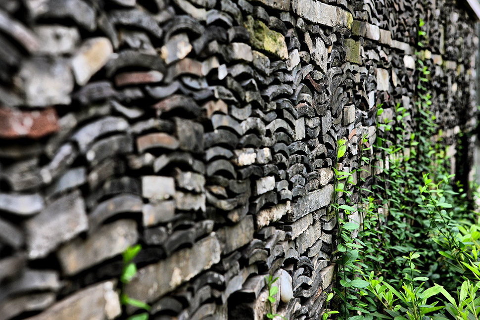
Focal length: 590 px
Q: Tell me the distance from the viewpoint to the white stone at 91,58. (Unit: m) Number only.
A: 1.75
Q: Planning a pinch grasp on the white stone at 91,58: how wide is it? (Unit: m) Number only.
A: 0.08
